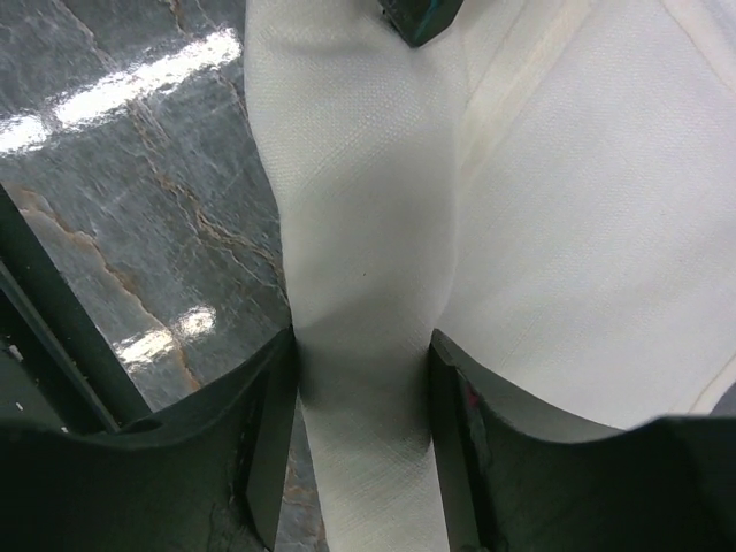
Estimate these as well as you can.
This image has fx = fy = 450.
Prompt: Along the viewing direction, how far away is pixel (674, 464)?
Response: 3.5 cm

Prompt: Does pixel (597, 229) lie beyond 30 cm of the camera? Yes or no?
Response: no

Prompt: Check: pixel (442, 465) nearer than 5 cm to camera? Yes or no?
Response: no

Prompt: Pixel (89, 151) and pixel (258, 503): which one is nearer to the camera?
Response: pixel (258, 503)

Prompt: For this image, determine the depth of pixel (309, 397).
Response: 13.8 cm

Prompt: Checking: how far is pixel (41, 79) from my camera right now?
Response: 12.2 cm

